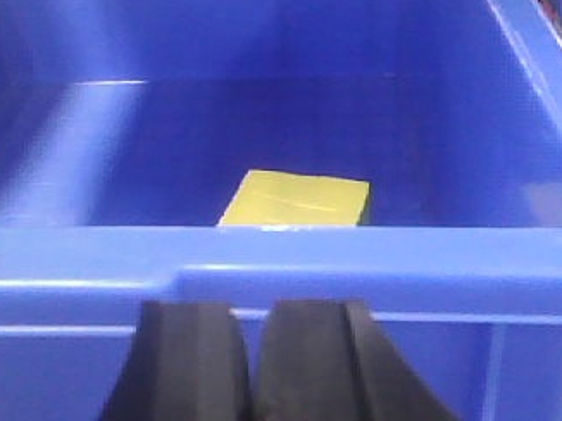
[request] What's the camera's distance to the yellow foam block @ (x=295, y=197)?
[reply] Around 40.5 cm.
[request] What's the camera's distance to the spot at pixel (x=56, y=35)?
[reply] Around 64.4 cm.
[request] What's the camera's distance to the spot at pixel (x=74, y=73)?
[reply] Around 65.9 cm.
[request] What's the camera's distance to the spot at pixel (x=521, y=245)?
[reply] Around 19.6 cm.
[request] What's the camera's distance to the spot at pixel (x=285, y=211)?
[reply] Around 39.6 cm.
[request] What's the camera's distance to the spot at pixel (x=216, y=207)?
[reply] Around 50.8 cm.
